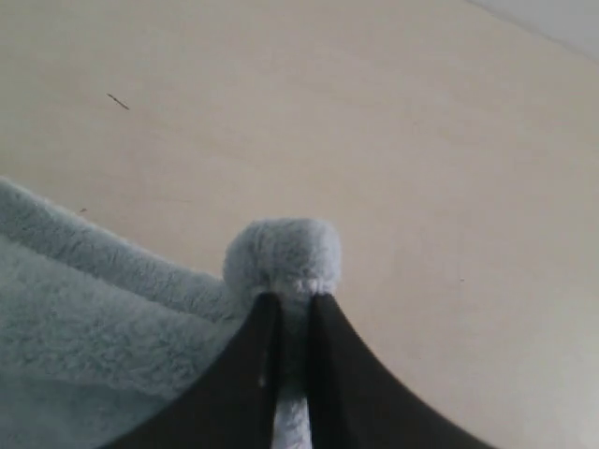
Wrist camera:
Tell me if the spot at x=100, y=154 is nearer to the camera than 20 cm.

Nope.

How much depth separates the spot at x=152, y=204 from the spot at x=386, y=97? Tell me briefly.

Estimated 8.9 cm.

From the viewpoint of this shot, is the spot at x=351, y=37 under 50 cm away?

Yep.

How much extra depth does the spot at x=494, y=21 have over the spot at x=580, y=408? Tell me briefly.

9.0 cm, approximately.

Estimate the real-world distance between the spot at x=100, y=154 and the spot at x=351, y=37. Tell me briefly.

23.5 cm or so.

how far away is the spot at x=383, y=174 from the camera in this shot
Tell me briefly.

38.0 cm or so.

